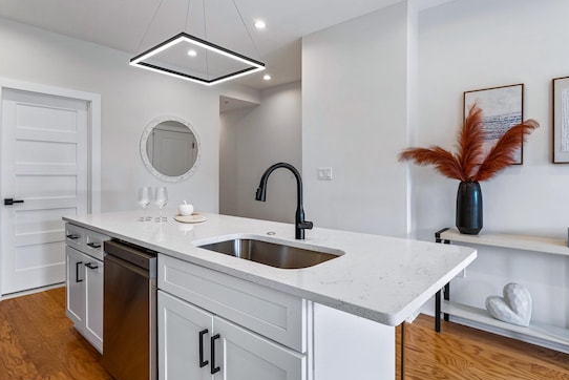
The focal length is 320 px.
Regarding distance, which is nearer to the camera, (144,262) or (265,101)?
(144,262)

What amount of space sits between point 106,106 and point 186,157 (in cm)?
117

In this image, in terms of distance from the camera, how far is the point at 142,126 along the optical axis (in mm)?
4074

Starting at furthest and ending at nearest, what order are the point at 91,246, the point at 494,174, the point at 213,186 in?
the point at 213,186 → the point at 494,174 → the point at 91,246

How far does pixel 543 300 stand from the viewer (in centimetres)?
231

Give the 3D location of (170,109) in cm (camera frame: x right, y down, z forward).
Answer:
(-153, -109, 434)

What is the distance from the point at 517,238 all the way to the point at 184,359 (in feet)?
7.47

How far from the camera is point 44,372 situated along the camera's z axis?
6.55 ft

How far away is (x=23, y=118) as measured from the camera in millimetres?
3283

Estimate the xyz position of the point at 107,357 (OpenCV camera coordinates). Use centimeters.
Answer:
(-98, 93, 183)

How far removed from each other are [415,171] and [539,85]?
1073mm

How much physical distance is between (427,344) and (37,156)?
4018 mm

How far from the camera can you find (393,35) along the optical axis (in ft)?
8.85

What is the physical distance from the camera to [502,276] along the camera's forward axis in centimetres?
248

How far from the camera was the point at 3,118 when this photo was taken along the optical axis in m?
3.16

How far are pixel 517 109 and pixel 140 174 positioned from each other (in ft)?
13.1

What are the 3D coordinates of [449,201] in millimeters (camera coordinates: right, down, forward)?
(1420, 93, 2702)

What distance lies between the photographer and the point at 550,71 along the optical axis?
7.28 feet

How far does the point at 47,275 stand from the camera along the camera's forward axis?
138 inches

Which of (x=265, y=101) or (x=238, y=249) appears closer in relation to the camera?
(x=238, y=249)

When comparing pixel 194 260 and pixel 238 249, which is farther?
pixel 238 249

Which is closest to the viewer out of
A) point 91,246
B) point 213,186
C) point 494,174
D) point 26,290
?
point 91,246

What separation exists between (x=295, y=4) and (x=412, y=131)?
4.95ft
